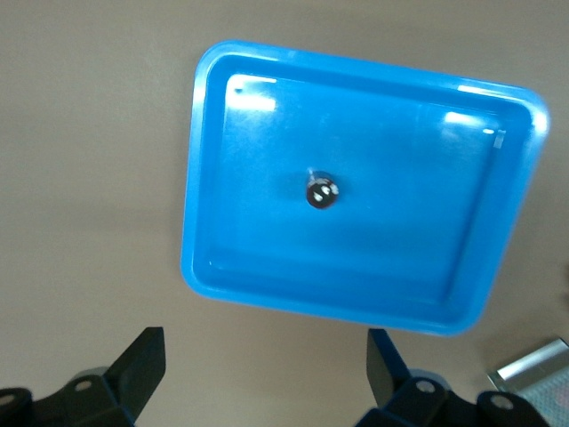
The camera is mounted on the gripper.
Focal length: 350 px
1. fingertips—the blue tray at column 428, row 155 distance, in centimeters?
28.2 centimeters.
